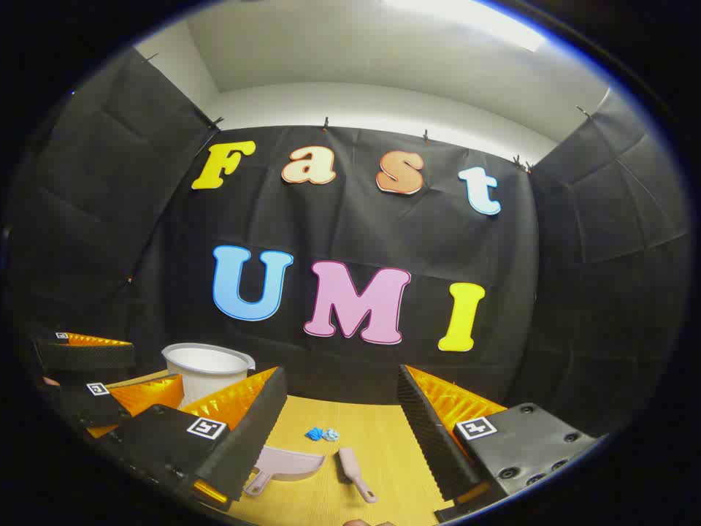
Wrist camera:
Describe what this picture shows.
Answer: A fisheye view shows gripper jaws over a wooden table with a bin, a small dustpan and brush, and crumpled blue bits, in front of black curtains with colourful letters reading "Fast UMI".
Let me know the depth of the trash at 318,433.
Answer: about 48.5 cm
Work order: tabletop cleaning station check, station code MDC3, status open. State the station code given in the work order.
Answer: MDC3
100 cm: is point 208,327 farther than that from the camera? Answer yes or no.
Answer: no
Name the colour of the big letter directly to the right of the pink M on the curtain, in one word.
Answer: Yellow
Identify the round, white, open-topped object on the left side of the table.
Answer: It is a white bucket or bin.
